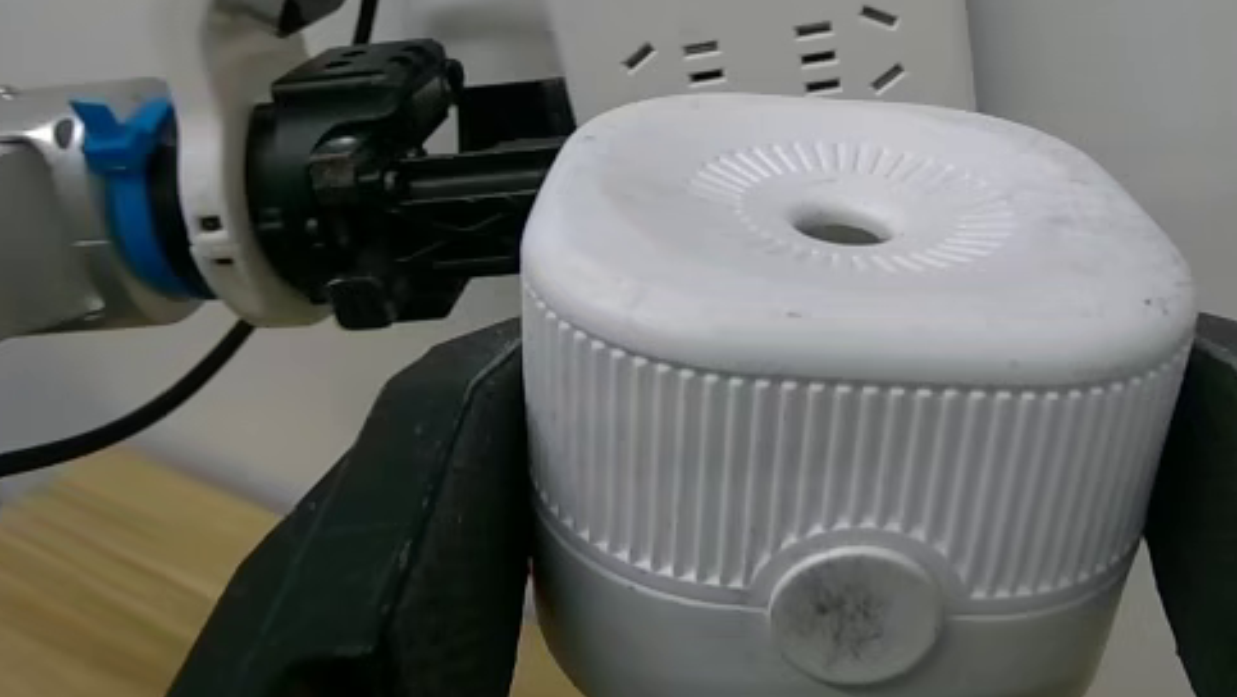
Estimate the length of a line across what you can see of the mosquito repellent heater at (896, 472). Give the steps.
True size ≈ 5.0 cm
Opposite edges: (531, 472), (1156, 472)
Apparent size = 1156 − 531 = 625 px
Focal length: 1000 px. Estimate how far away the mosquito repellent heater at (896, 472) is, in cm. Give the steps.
Distance = focal length × true size / apparent size = 1000 × 5.0 / 625 = 8.0 cm
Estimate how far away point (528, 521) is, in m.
0.087
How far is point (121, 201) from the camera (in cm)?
21.5
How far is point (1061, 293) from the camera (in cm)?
7.4
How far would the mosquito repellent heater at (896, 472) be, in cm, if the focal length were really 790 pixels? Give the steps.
Distance = focal length × true size / apparent size = 790 × 5.0 / 625 = 6.3 cm
